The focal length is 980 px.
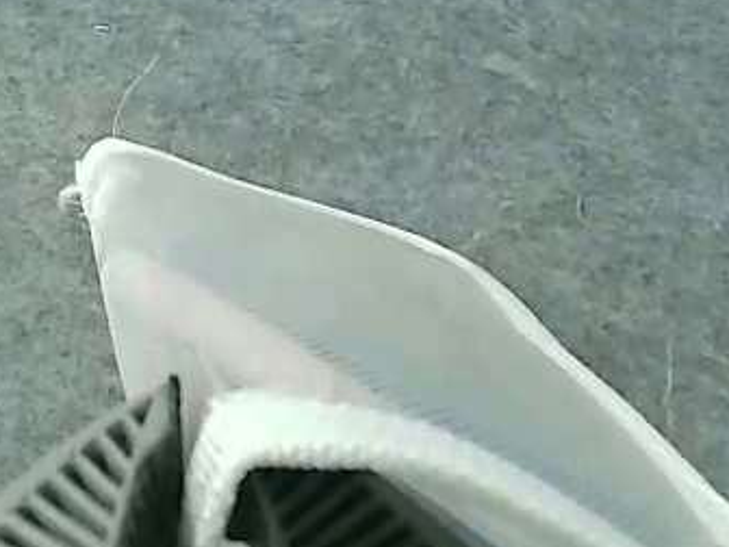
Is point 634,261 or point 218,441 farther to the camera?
point 634,261

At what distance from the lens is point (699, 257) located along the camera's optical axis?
0.321 meters

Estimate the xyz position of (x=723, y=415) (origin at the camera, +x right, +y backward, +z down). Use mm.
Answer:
(105, -295, 42)

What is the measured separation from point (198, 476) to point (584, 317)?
0.677ft

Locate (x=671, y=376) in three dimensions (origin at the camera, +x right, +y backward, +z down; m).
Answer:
(0.091, -0.299, 0.031)

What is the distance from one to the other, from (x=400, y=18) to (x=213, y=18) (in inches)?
2.63

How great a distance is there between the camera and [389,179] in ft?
1.061

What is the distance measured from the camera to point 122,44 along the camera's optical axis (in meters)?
0.334

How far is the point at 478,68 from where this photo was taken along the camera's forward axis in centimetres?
34.9

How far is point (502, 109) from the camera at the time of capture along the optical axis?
1.120 feet

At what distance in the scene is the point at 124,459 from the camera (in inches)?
4.45

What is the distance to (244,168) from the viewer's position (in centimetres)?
31.8

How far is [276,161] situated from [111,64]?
6.7cm

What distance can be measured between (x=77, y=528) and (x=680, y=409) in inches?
9.09

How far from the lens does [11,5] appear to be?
336 mm

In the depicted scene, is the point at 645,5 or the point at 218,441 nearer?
the point at 218,441
